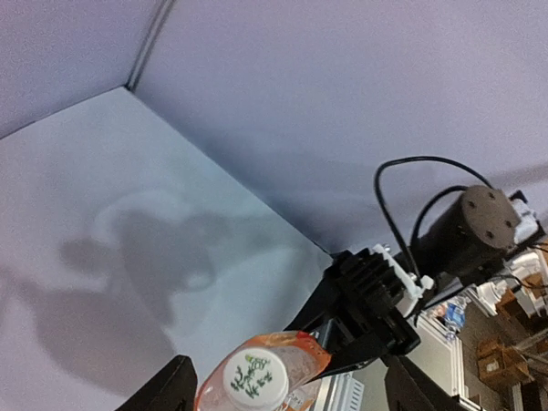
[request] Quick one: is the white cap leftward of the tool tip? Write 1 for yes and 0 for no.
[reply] 1
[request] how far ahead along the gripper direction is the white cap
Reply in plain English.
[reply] The fingertips would draw level with the white cap after a forward move of 1.7 centimetres.
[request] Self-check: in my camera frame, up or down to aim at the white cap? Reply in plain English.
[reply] In image space, the end effector points at the white cap after moving down.
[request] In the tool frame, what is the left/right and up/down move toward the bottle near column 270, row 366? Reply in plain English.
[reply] To center the bottle near column 270, row 366 on the tool axis, the gripper moves 0.9 centimetres to the left and 2.7 centimetres down.
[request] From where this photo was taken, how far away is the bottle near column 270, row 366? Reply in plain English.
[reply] The z-distance from the camera to the bottle near column 270, row 366 is 12.6 centimetres.
